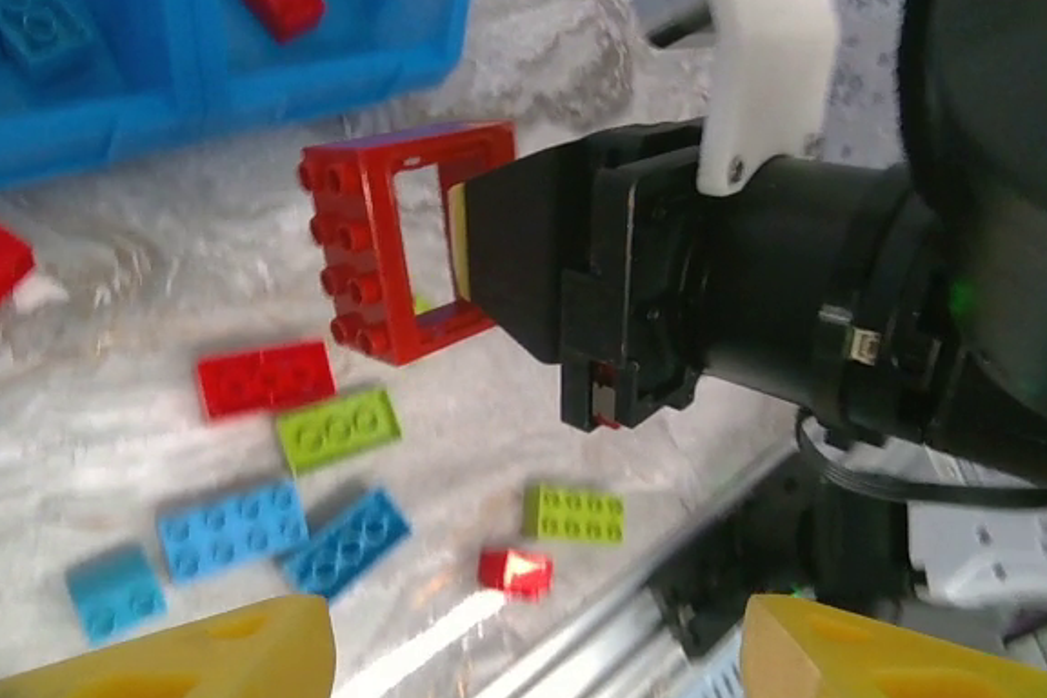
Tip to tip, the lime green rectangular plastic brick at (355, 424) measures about 62 mm.
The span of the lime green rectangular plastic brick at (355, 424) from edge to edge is 31 mm.
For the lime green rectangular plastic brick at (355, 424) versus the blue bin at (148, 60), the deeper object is the lime green rectangular plastic brick.
